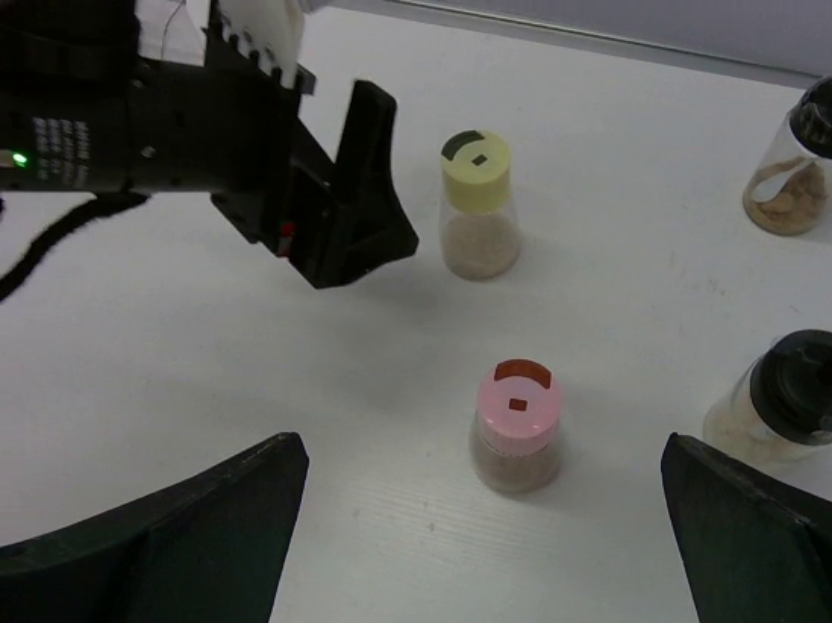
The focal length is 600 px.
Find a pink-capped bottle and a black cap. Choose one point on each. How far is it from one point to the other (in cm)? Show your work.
Pink-capped bottle: at (517, 447), depth ~ 32.4 cm
Black cap: at (816, 387), depth ~ 31.4 cm
Offset in the image plane ~ 16.1 cm
Depth offset = 32.4 - 31.4 = 1.0 cm
Straight-line distance = sqrt(offset in the image plane**2 + depth offset**2) = sqrt(16.1**2 + 1.0**2) = 16.1 cm
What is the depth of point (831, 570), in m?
0.075
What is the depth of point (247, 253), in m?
0.492
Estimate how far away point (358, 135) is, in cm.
27.0
